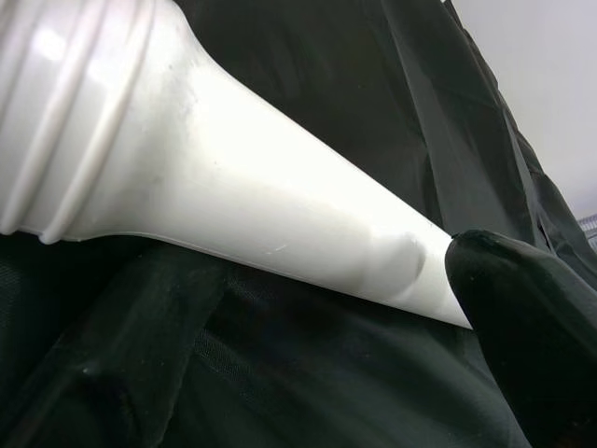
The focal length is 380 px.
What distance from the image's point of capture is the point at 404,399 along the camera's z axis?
0.126m

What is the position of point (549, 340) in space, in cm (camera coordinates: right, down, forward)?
(4.2, 2.0, 6.3)

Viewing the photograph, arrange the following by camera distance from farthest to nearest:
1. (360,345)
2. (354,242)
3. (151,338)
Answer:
1. (360,345)
2. (354,242)
3. (151,338)

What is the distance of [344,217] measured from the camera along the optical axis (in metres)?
0.089

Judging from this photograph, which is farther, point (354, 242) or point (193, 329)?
point (354, 242)

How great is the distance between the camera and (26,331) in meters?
0.070

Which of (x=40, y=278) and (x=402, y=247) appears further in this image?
(x=402, y=247)

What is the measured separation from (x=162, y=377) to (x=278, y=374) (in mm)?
48

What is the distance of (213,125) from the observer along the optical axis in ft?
0.211

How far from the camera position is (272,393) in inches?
4.01

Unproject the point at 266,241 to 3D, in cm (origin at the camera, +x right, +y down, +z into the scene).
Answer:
(-0.8, 0.4, 7.9)

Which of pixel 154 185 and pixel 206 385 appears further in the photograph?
pixel 206 385

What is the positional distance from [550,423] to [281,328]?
67mm

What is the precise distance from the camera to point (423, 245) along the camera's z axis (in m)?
0.114

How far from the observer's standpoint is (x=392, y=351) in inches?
5.07

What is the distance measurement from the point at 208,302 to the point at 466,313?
59 millimetres

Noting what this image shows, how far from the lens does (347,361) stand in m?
0.119

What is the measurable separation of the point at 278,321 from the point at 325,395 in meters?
0.026

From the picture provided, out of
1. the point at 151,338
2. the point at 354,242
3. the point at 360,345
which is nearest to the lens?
the point at 151,338

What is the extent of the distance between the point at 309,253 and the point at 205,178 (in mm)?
31

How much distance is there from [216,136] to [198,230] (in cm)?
1.8

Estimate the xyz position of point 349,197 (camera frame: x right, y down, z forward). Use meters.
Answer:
(0.011, -0.006, 0.090)

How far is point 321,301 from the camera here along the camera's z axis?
120mm
